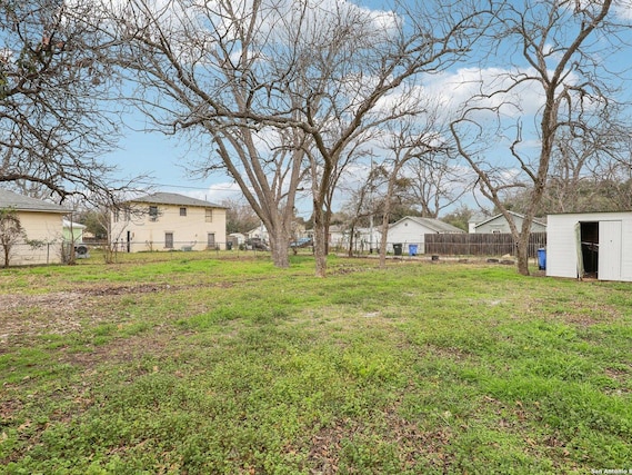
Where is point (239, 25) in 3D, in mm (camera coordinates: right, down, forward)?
(-1134, -3165, 5379)

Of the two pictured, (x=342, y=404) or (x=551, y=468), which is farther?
(x=342, y=404)

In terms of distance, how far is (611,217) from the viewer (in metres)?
9.99

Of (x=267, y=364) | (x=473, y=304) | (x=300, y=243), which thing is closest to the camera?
(x=267, y=364)

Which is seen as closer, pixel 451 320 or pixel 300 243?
pixel 451 320

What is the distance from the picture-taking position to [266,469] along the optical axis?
2118 millimetres

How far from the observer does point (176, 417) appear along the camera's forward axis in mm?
2652

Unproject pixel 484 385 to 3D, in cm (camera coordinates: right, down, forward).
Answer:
(150, 131, 311)

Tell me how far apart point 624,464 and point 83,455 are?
3.29 meters

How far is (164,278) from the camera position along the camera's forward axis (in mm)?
11555

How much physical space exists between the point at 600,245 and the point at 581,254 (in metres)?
0.58

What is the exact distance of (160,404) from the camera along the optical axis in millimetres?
2888

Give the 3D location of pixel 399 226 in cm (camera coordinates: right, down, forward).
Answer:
(776, -103, 3272)

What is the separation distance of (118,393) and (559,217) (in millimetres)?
12398

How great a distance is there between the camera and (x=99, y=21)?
4178mm

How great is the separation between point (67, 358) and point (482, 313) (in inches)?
233

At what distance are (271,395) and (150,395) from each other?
39.6 inches

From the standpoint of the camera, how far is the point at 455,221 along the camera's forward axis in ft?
149

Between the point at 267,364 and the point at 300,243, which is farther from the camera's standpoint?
the point at 300,243

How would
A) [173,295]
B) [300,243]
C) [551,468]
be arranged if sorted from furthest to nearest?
[300,243] → [173,295] → [551,468]

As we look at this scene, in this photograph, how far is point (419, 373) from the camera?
11.3 ft

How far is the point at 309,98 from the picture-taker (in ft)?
20.7

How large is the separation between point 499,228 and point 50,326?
32.0 meters
